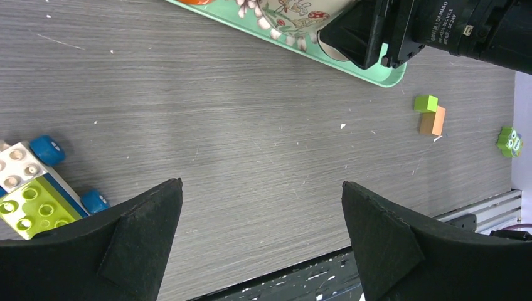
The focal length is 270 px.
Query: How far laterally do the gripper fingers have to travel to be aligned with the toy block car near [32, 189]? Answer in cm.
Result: From here, 16.8 cm left.
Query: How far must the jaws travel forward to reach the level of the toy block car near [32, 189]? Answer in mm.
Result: About 23 mm, forward only.
